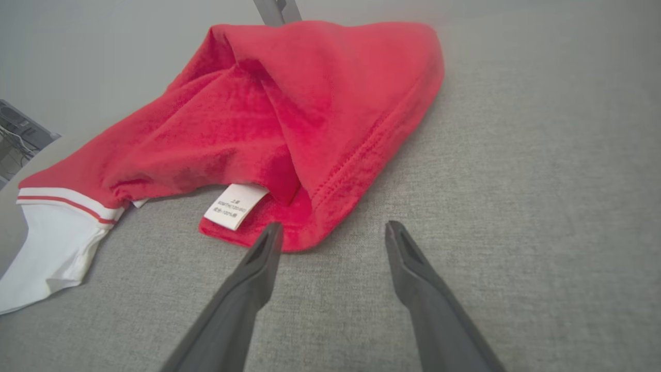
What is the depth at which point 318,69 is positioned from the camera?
0.14 meters

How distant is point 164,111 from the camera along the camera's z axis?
181 mm

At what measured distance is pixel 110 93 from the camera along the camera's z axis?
2.295 feet

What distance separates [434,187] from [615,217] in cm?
7.2

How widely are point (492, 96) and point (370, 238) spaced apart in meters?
0.12

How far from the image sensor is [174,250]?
157mm

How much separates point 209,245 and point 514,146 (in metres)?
0.17

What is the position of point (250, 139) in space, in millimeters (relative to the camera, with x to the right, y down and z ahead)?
(-48, -40, 151)

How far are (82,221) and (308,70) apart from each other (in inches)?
8.04

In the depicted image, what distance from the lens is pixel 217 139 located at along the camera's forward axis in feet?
0.52

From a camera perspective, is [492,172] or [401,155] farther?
[401,155]

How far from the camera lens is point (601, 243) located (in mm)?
95

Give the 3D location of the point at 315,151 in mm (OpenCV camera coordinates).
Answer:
(-8, -27, 125)

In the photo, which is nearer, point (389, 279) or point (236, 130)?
point (389, 279)

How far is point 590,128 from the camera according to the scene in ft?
0.40

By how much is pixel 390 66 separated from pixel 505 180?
8.6 cm

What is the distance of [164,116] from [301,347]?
7.12 inches

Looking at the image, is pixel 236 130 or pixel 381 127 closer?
pixel 381 127

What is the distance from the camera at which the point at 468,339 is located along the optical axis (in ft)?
0.19

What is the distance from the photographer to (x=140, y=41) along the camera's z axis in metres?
0.56

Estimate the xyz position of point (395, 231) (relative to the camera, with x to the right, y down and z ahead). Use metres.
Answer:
(0.024, 0.009, 0.095)
